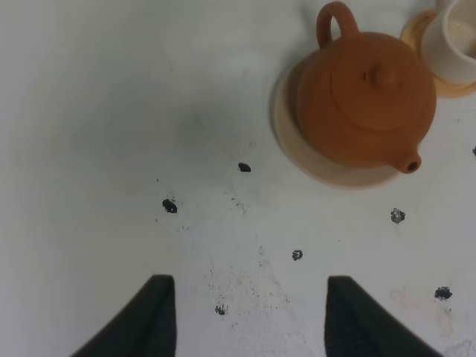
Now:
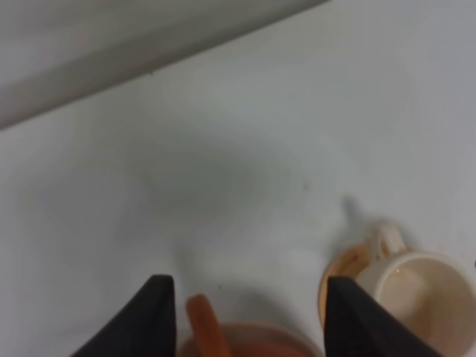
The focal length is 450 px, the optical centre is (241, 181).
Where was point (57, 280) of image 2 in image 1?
[225, 28]
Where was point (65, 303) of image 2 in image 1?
[231, 42]
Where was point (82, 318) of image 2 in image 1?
[243, 52]
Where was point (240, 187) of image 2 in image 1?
out of view
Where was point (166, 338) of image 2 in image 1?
on the gripper
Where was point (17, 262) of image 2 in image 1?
[199, 15]
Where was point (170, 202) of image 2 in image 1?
out of view
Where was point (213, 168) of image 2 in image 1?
out of view
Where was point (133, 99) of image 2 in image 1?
out of view
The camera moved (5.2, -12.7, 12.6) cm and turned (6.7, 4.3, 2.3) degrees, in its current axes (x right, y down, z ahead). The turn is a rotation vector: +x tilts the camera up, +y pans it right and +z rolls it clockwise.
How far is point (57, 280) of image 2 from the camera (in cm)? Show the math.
Match in image 1: (225, 28)
Lens distortion: small
With the camera's turn undone = (225, 28) rotated by (-6.7, -4.3, -2.3) degrees = (187, 85)
Disparity in y = 85 - 280 = -195 px
Pixels from centre = 85 - 181 = -96 px
Depth = (focal length · move down - pixels from centre · move ahead) / disparity = (450 · (-12.7) - (-96) · 12.6) / (-195) = (-5715 - (-1209.6)) / (-195) = -4505.4 / (-195) = 23.1 cm
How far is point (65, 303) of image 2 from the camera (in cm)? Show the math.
Match in image 1: (231, 42)
Lens distortion: small
With the camera's turn undone = (231, 42) rotated by (-6.7, -4.3, -2.3) degrees = (193, 99)
Disparity in y = 99 - 303 = -204 px
Pixels from centre = 99 - 181 = -82 px
Depth = (focal length · move down - pixels from centre · move ahead) / disparity = (450 · (-12.7) - (-82) · 12.6) / (-204) = (-5715 - (-1033.2)) / (-204) = -4681.8 / (-204) = 22.9 cm
